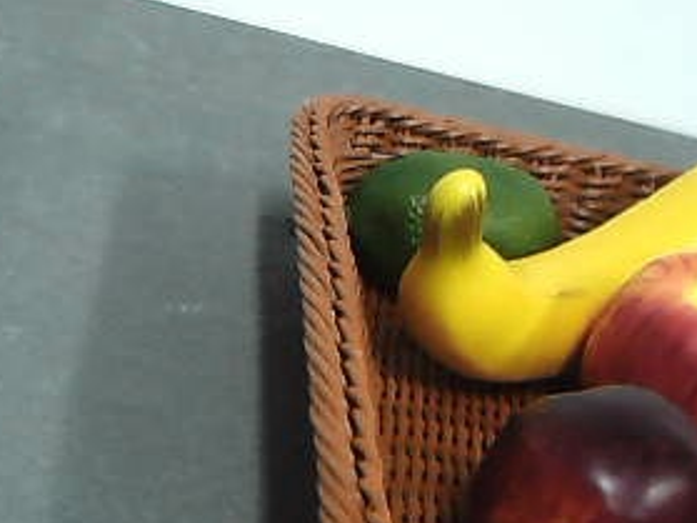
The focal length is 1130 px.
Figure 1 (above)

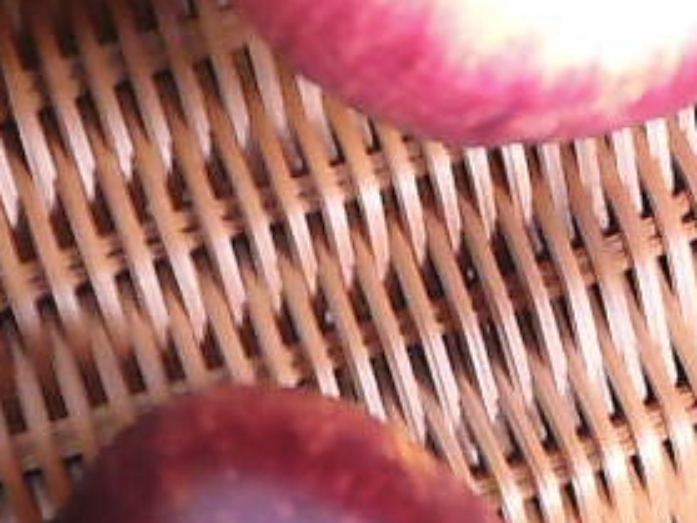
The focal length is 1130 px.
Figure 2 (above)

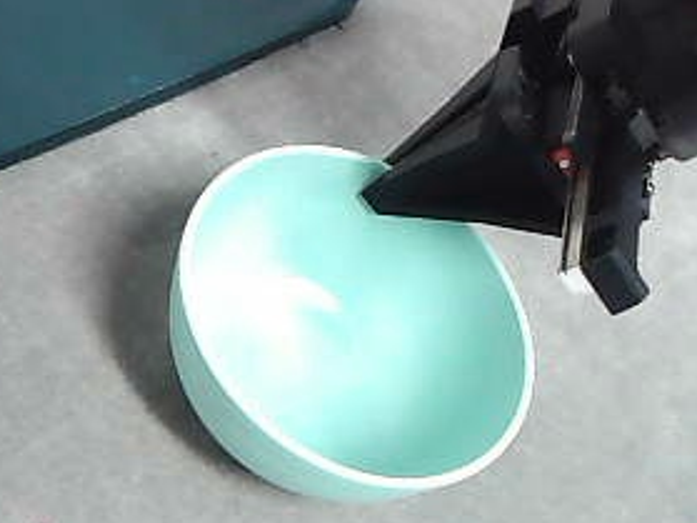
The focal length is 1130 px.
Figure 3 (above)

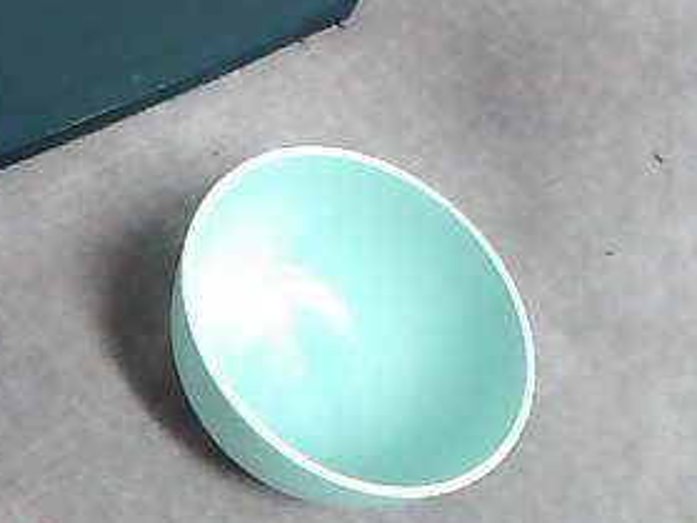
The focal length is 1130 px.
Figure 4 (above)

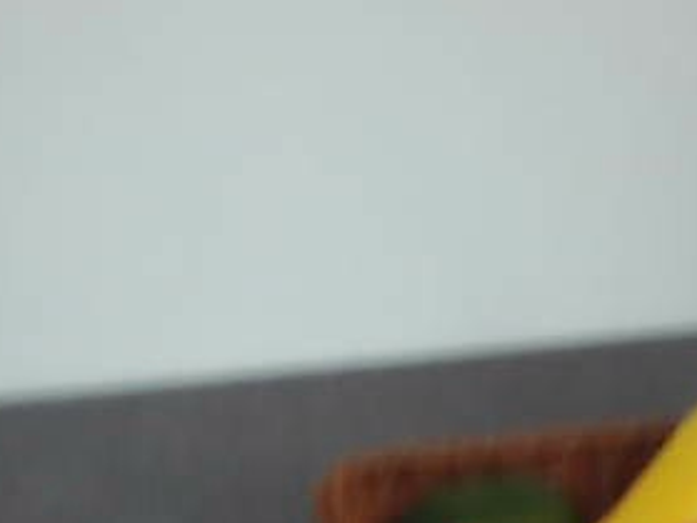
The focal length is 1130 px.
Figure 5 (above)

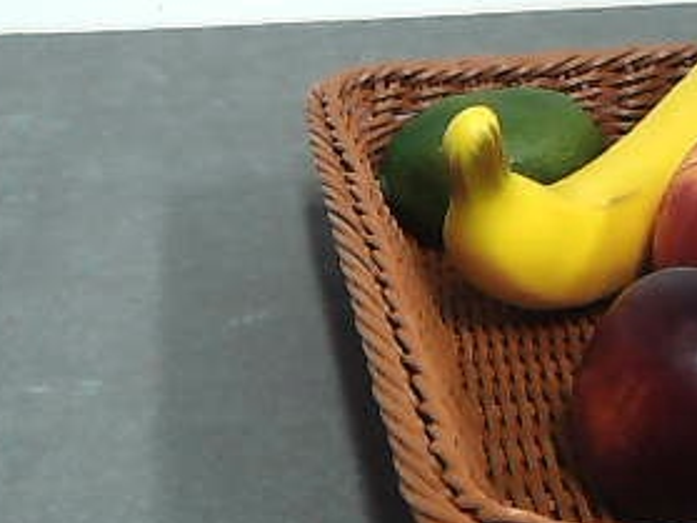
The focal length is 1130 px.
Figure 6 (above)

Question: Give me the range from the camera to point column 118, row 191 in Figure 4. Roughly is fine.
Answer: Its depth is about 40 centimeters.

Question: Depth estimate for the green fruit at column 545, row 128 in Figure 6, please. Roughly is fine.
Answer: 41 centimeters.

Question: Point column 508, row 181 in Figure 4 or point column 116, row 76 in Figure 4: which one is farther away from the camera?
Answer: Probably point column 508, row 181 in Figure 4.

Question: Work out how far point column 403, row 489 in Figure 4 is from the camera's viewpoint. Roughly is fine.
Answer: Around 33 centimeters.

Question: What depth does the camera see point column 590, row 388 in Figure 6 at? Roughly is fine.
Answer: About 29 centimeters.

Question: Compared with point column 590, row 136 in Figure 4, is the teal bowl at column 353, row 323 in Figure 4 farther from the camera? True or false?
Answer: False.

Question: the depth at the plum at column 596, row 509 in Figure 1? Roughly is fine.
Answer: Somewhere near 27 centimeters.

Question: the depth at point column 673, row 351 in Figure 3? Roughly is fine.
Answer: Roughly 48 centimeters from the viewpoint.

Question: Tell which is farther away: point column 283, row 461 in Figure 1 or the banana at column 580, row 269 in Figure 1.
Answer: That would be the banana at column 580, row 269 in Figure 1.

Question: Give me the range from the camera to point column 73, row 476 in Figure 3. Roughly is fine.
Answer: Roughly 33 centimeters from the viewpoint.

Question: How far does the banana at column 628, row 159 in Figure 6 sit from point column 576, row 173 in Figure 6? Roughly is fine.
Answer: My estimate is 2 centimeters.

